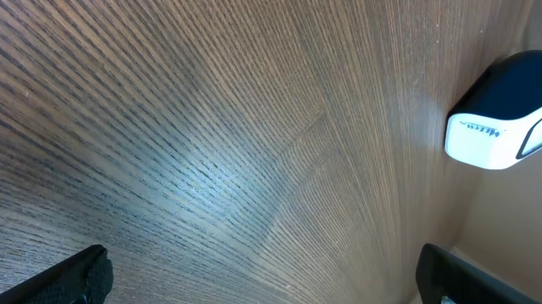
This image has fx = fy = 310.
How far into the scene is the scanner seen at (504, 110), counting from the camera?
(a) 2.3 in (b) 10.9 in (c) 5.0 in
b
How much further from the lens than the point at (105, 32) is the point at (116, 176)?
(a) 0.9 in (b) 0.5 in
a
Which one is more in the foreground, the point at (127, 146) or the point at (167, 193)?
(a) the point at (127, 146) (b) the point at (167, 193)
a
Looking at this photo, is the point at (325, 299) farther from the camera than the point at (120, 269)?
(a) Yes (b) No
a
